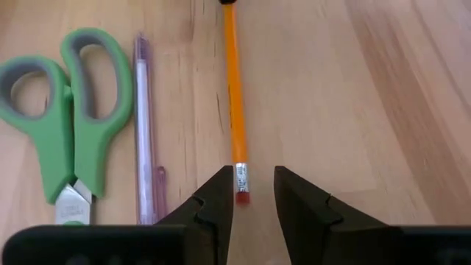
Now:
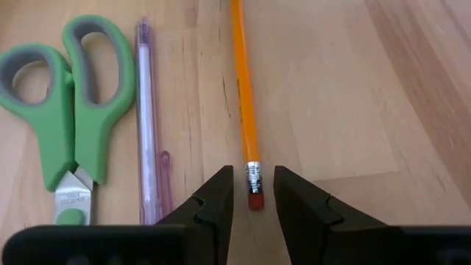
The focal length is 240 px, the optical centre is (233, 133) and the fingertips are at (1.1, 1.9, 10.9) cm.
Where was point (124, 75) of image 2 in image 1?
[122, 90]
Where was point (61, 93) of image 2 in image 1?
[60, 107]
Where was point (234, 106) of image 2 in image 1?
[227, 121]
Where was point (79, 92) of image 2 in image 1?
[78, 106]
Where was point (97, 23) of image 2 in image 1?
[96, 36]
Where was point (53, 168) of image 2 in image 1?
[53, 182]
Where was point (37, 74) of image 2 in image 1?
[35, 85]
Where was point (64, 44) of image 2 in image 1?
[63, 57]
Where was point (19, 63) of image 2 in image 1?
[17, 75]
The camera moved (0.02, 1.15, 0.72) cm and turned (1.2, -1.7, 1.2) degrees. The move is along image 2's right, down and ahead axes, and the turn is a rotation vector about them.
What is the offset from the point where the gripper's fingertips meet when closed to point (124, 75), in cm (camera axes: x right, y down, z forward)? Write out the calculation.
Match in image 1: (122, 90)
Lens distortion: small
With the camera's turn undone = (122, 90) rotated by (-1.2, 1.7, -1.2) degrees = (130, 98)
Disparity in y = 98 − 75 = 23 px
Pixels from centre = 98 − 133 = -35 px
Depth = (focal length × move down − pixels from centre × move ahead) ÷ disparity = (240 × 1.15 − (-35) × 0.72) ÷ 23 = (276 − (-25.2)) ÷ 23 = 301.2 ÷ 23 = 13.1 cm
Right of the camera = (x − centre x) × depth ÷ focal length = (124 − 233) × 13.1 ÷ 240 = -5.9 cm
Down from the camera = (y − centre y) × depth ÷ focal length = (75 − 133) × 13.1 ÷ 240 = -3.2 cm
Offset = (right, down, depth) − fingertips = (-5.9, -3.2, 13.1) − (1.1, 1.9, 10.9) = (-7.0, -5.1, 2.2) cm
Would closing now pinch that exact spot? no
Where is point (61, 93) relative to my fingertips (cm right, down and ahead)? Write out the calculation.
Match in image 1: (60, 107)
Lens distortion: small
With the camera's turn undone = (60, 107) rotated by (-1.2, 1.7, -1.2) degrees = (70, 116)
Disparity in y = 116 − 93 = 23 px
Pixels from centre = 116 − 133 = -17 px
Depth = (focal length × move down − pixels from centre × move ahead) ÷ disparity = (240 × 1.15 − (-17) × 0.72) ÷ 23 = (276 − (-12.24)) ÷ 23 = 288.24 ÷ 23 = 12.5 cm
Right of the camera = (x − centre x) × depth ÷ focal length = (61 − 233) × 12.5 ÷ 240 = -9.0 cm
Down from the camera = (y − centre y) × depth ÷ focal length = (93 − 133) × 12.5 ÷ 240 = -2.1 cm
Offset = (right, down, depth) − fingertips = (-9.0, -2.1, 12.5) − (1.1, 1.9, 10.9) = (-10.1, -4.0, 1.6) cm
Would closing now pinch that exact spot? no
